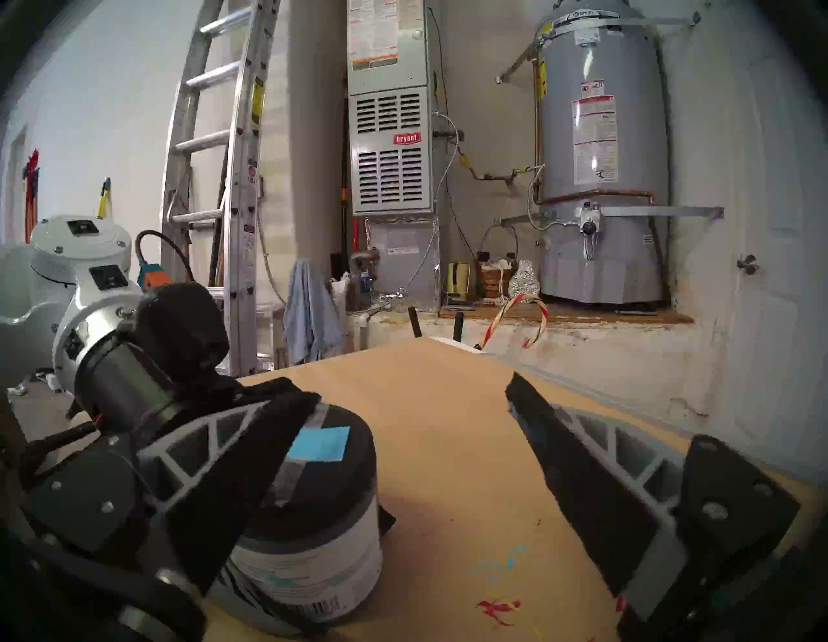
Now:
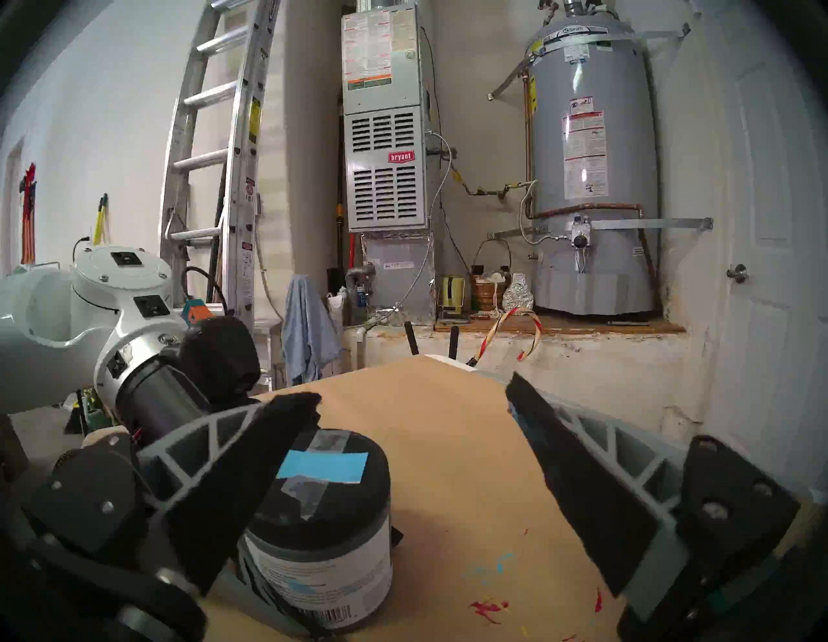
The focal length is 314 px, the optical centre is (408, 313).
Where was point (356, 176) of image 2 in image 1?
[361, 159]
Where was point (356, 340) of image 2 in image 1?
[360, 326]
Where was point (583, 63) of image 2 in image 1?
[594, 47]
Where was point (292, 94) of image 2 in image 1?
[296, 75]
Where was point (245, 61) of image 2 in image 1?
[249, 41]
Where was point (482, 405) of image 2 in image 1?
[489, 388]
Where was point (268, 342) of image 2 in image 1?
[271, 327]
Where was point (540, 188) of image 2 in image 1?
[549, 172]
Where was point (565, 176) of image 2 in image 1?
[575, 160]
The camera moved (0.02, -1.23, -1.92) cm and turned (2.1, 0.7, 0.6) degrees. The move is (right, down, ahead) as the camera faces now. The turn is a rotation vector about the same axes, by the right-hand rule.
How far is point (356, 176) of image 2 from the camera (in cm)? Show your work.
Match in image 1: (361, 159)
Lens distortion: small
Without the rotation = (361, 159) rotated by (-2.1, -0.7, -0.6) degrees = (356, 173)
Disparity in y = 173 - 176 = -3 px, too small to triangulate
Depth by eye: about 135.5 cm
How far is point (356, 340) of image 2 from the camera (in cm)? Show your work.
Match in image 1: (360, 326)
Lens distortion: small
Without the rotation = (360, 326) rotated by (-2.1, -0.7, -0.6) degrees = (356, 338)
Disparity in y = 338 - 340 = -2 px, too small to triangulate
Depth by eye: about 145.1 cm
